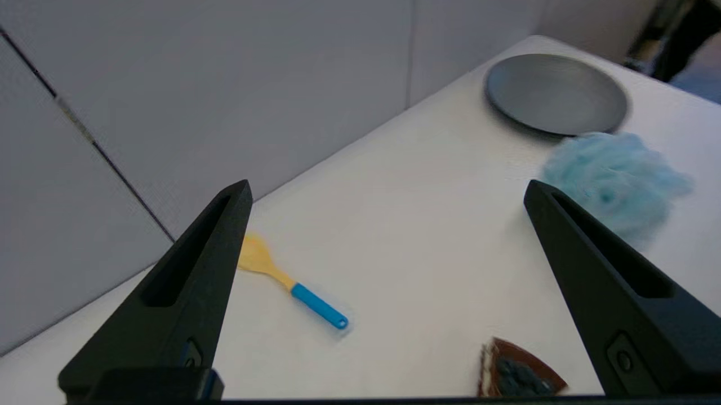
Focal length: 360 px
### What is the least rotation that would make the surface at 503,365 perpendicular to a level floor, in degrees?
77

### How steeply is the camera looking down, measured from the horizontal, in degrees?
51

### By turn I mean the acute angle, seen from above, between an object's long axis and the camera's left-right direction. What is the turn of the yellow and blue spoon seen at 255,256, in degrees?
44

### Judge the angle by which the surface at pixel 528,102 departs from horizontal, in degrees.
2

